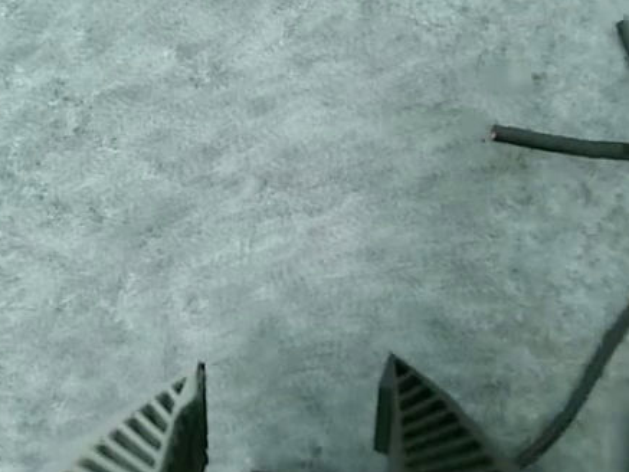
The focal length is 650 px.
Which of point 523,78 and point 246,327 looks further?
point 523,78

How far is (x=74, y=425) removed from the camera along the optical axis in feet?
0.44

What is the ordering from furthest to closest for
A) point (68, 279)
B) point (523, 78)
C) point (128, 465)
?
point (523, 78) → point (68, 279) → point (128, 465)

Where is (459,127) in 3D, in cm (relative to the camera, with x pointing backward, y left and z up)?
(-16.6, -3.6, 2.7)

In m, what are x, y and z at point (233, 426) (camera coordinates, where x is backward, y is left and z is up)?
(-0.140, 0.018, -0.042)

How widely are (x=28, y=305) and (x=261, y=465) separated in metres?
0.06

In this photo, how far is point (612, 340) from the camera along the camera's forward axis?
161 mm

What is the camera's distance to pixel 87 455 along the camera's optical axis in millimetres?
91

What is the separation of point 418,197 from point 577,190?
0.132ft

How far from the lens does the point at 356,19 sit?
16.9 centimetres

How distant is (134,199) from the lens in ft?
0.49

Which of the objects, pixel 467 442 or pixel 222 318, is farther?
pixel 222 318

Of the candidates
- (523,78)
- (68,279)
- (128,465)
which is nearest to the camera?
(128,465)

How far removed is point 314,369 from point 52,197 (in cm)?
7.1

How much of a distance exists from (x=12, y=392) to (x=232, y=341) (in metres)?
0.05

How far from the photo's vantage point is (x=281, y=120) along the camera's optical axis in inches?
6.27

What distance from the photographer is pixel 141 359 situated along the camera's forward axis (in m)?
0.14

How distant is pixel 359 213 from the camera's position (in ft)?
0.51

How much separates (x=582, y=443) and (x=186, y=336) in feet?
0.31

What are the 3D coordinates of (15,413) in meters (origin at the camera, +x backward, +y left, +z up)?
(-0.134, 0.064, -0.038)

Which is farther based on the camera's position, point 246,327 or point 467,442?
point 246,327

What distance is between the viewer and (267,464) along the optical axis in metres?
0.14

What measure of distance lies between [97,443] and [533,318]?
0.11 m
